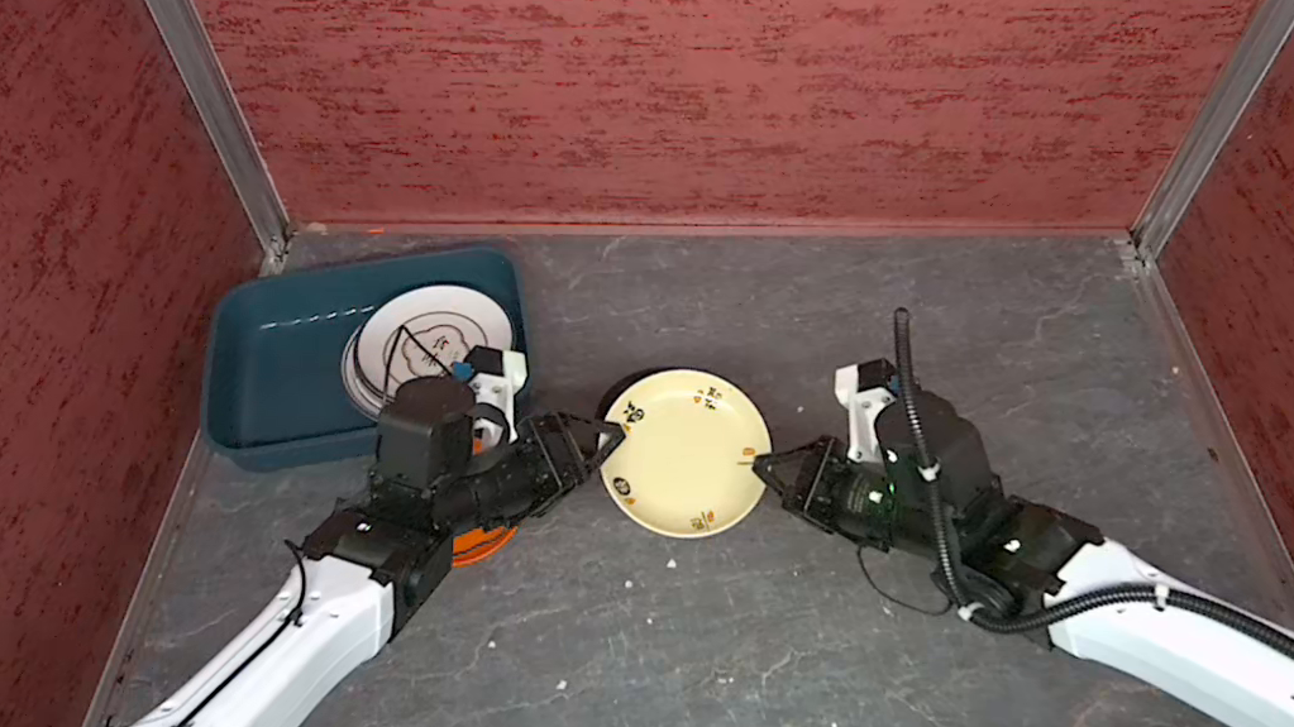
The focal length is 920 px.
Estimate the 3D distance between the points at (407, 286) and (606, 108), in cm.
32.7
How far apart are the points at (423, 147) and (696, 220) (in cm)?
37.9
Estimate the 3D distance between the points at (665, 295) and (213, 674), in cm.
76.0
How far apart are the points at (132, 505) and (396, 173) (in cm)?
50.7
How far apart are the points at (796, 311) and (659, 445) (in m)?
0.405
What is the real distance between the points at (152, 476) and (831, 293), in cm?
82.1
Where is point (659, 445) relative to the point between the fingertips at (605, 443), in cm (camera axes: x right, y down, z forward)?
4.9, 0.2, -0.5
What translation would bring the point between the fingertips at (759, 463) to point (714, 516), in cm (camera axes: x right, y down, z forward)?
-4.1, 4.3, -1.9
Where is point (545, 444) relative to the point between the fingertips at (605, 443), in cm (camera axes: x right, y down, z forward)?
-4.0, -1.2, -9.9
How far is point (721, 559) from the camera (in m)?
0.943
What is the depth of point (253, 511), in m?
0.973
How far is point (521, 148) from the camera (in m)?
1.175
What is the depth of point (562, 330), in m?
1.139
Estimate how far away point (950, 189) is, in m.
1.228
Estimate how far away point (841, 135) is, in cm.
115.8
